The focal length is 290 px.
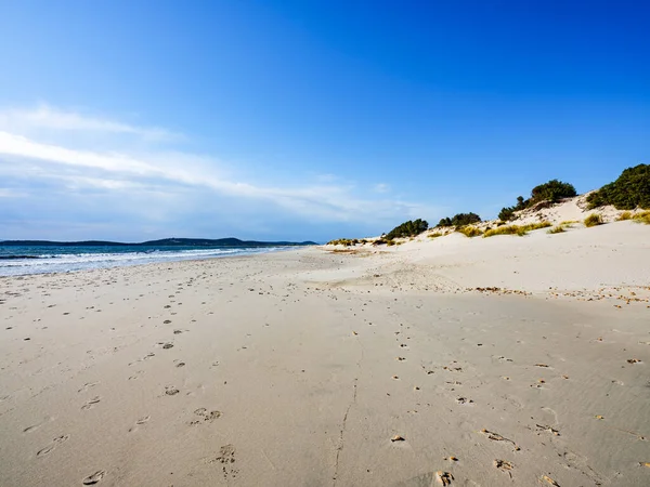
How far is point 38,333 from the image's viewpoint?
19.8 ft

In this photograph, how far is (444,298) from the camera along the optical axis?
31.6ft

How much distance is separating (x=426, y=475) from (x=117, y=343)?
5.66 meters

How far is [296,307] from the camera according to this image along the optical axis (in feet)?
27.4

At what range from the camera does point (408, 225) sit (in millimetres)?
53750

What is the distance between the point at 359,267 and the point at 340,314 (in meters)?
12.5

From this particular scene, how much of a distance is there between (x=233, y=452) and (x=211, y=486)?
0.37 m

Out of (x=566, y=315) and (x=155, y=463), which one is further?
(x=566, y=315)

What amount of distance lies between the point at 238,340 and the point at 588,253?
15.9 meters

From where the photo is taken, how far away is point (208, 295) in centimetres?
985

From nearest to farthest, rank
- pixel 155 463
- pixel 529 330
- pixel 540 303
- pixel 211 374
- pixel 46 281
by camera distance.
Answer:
pixel 155 463
pixel 211 374
pixel 529 330
pixel 540 303
pixel 46 281

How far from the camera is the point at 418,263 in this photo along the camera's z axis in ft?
62.4

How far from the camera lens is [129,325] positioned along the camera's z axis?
662cm

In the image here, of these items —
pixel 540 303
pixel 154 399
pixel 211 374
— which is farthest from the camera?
pixel 540 303

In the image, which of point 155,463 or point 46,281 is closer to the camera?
point 155,463

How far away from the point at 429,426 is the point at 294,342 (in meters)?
3.08

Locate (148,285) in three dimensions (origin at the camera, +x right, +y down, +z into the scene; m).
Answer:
(-7.37, 1.74, 12.19)

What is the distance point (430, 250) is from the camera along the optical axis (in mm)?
24562

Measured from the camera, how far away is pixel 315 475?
2.45 meters

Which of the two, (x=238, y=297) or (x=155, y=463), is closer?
(x=155, y=463)

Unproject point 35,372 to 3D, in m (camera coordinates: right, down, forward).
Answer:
(-4.34, 1.94, 4.36)

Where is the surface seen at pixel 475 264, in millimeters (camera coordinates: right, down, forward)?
(8036, 1131, 15602)

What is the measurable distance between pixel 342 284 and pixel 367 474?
34.3 feet
